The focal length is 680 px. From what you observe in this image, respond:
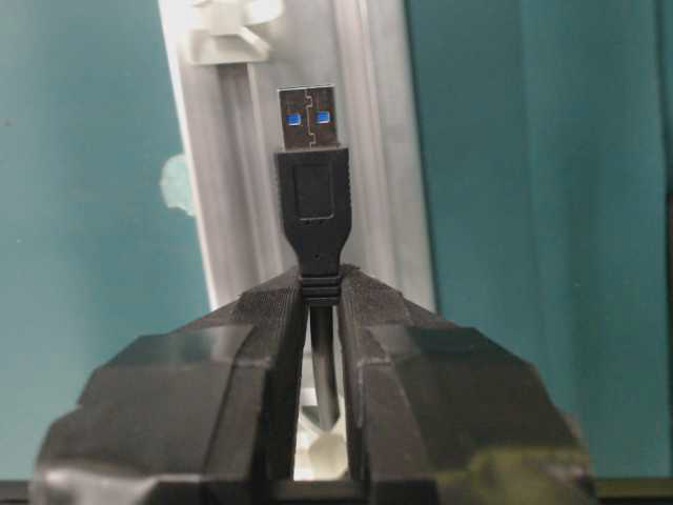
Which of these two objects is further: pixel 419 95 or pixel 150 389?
pixel 419 95

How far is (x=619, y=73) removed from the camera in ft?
0.706

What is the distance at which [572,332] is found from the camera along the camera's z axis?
227mm

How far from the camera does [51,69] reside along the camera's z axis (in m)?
0.187

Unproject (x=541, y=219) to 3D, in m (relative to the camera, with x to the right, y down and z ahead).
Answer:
(0.067, -0.014, 0.218)

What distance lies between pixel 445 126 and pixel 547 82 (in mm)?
35

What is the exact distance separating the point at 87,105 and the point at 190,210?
40mm

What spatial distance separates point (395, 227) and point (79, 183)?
0.090m

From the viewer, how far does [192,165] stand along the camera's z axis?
18.7 cm

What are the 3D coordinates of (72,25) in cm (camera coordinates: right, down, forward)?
(-7.1, -6.4, 18.6)

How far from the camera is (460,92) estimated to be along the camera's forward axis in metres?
0.207

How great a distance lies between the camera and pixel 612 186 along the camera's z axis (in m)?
0.221

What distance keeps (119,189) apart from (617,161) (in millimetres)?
155

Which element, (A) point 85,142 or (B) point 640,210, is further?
(B) point 640,210

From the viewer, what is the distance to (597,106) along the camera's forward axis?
0.708 feet

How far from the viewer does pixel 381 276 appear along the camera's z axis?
192mm

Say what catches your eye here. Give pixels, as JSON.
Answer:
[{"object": "usb cable", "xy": [313, 226]}]

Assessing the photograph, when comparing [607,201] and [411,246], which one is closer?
[411,246]
